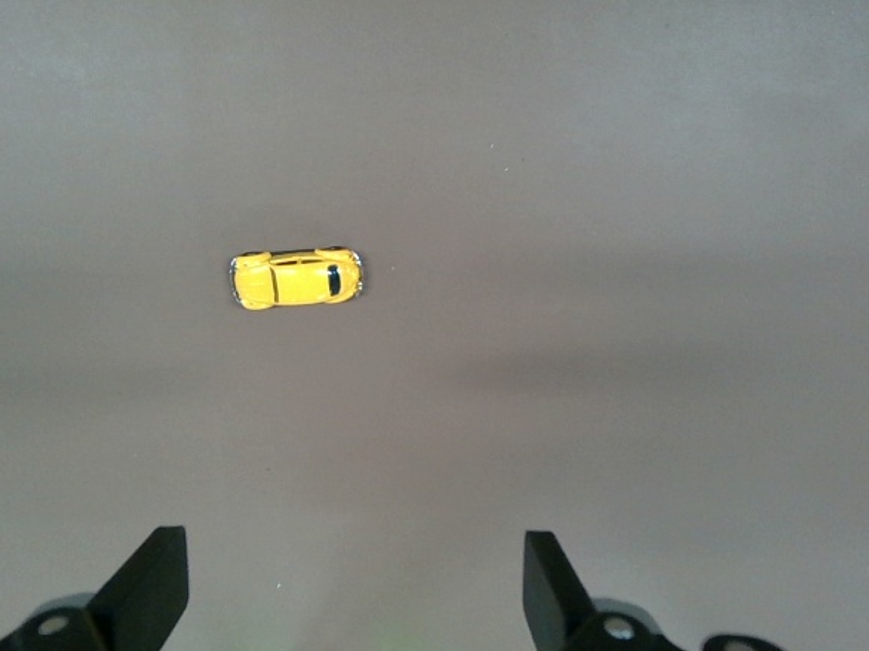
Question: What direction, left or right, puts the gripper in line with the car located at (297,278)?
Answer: left

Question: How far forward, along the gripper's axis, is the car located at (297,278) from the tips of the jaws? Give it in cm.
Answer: 31.3

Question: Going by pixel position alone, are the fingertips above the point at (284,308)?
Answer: no

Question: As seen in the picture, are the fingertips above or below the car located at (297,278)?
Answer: below

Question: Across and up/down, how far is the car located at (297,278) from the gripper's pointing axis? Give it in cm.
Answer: 6.8 to the left, then 7.0 up

